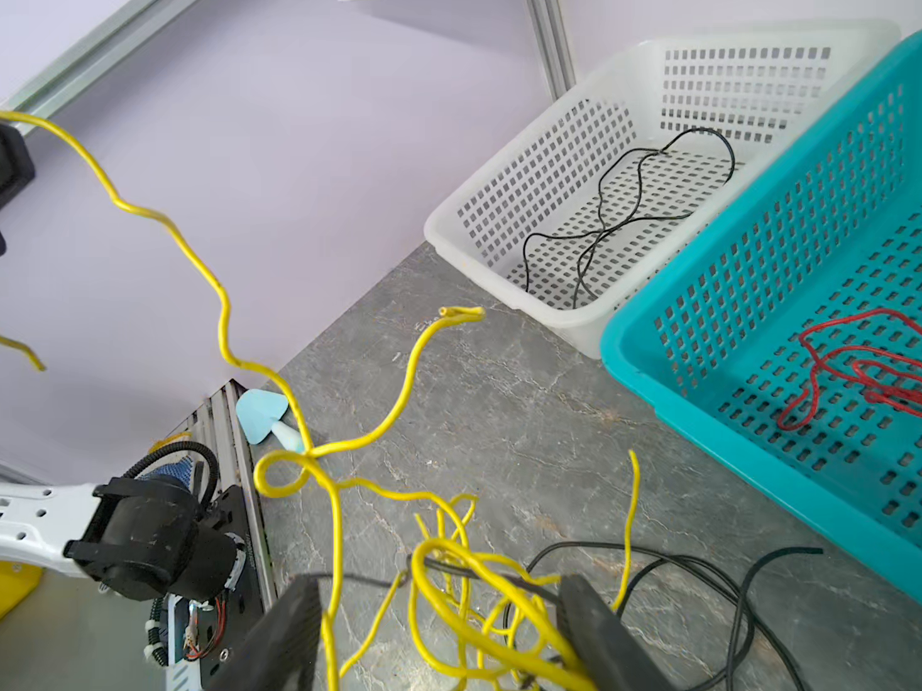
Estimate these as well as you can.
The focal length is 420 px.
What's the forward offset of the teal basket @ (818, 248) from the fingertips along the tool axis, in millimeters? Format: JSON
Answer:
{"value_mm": 264}
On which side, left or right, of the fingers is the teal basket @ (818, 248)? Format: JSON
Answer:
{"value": "right"}
